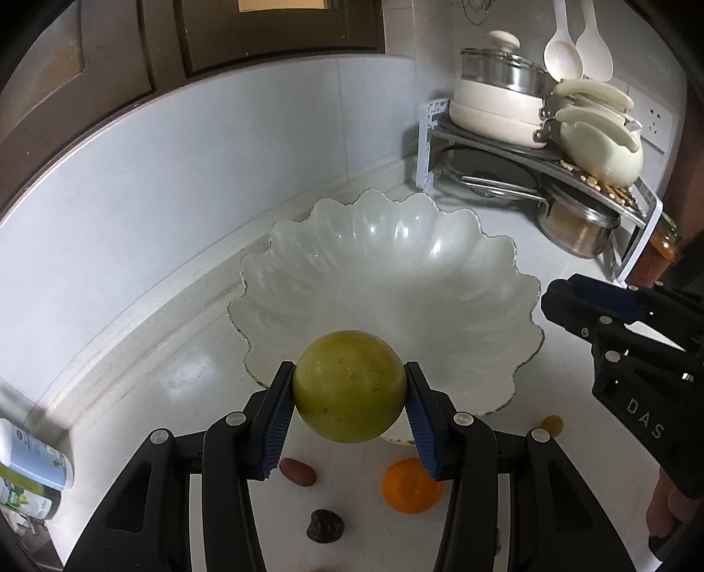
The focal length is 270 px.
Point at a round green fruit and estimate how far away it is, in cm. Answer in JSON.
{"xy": [348, 378], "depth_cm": 8.8}
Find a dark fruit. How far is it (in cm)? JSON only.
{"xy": [326, 527], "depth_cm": 14.0}
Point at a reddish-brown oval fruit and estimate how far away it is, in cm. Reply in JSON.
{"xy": [297, 471], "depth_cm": 17.6}
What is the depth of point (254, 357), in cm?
18.9
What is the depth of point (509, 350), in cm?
19.5
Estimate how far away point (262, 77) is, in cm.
20.9
